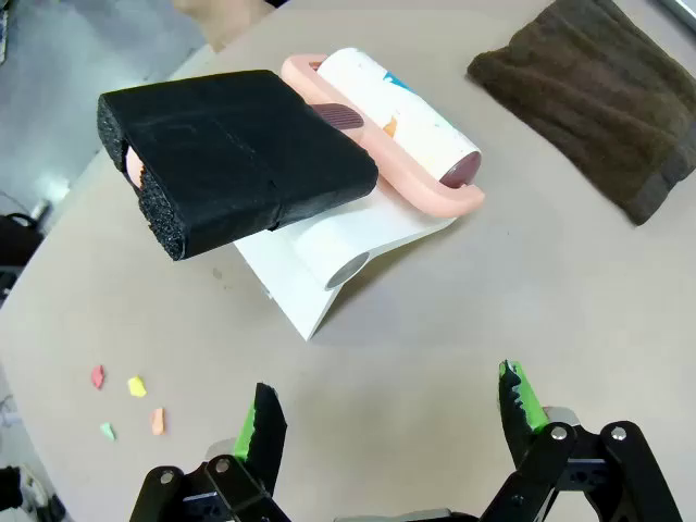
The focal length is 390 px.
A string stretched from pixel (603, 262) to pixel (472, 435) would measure 5 inches.
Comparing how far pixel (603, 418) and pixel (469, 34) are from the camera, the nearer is pixel (603, 418).
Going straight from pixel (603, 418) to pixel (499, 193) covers 6 inches.
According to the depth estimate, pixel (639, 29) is 9 inches from the camera.
